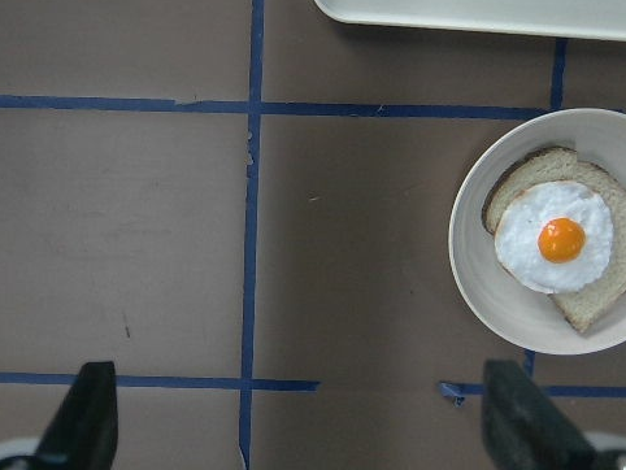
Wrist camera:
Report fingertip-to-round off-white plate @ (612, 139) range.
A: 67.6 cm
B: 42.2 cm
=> B
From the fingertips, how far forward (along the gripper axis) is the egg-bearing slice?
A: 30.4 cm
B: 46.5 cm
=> A
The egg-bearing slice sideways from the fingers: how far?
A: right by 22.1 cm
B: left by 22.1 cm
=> A
